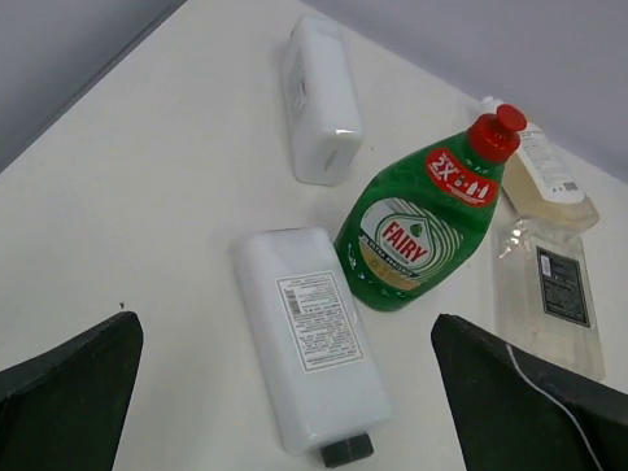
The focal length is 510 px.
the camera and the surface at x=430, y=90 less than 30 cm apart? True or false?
false
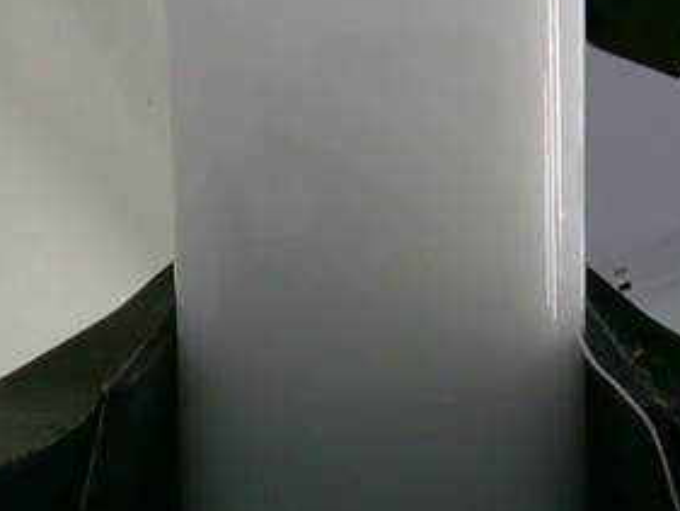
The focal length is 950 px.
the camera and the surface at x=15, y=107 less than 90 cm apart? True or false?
true
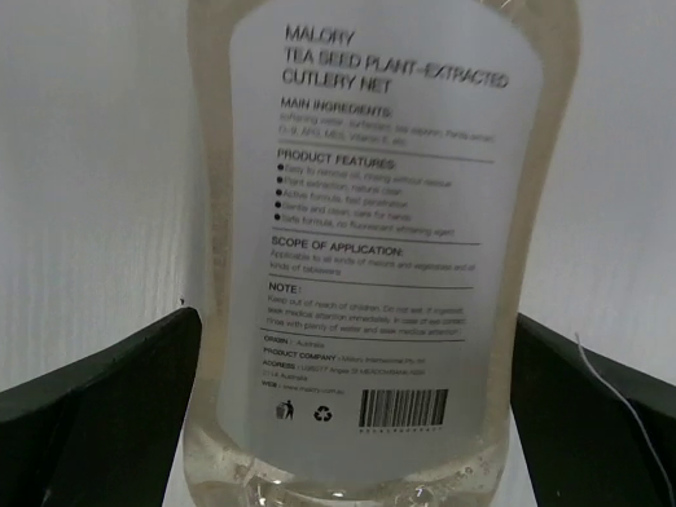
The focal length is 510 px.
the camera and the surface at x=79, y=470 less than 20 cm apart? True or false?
true
